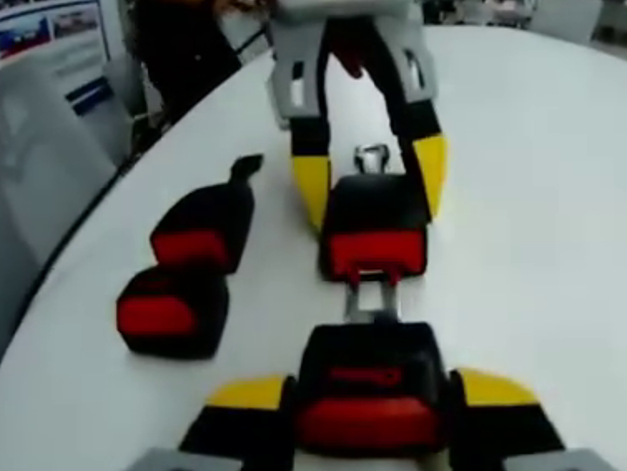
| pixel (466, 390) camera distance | 8.9 centimeters. |
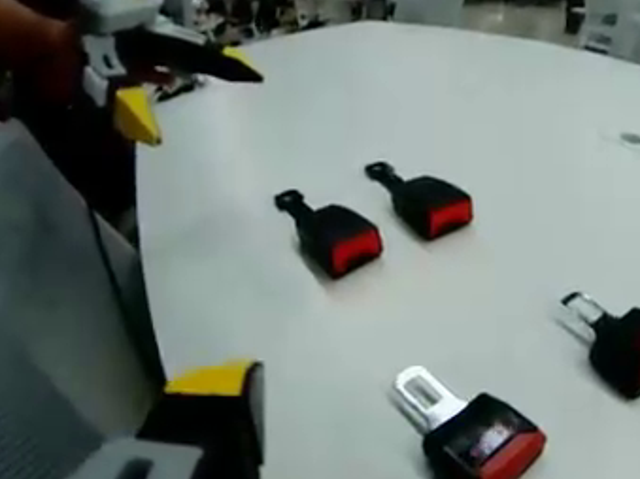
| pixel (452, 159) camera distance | 44.9 centimeters. |
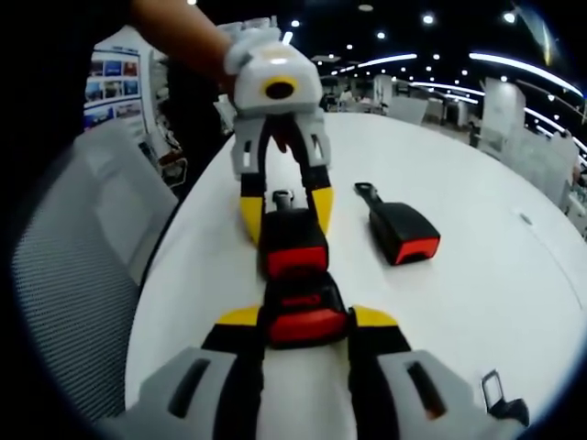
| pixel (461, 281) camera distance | 12.9 centimeters. |
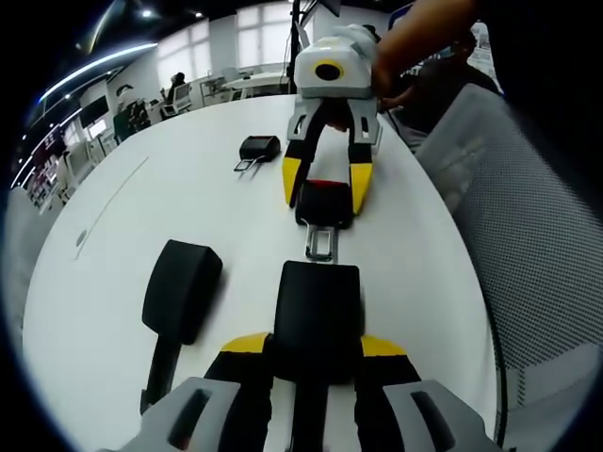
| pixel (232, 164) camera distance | 25.9 centimeters. |
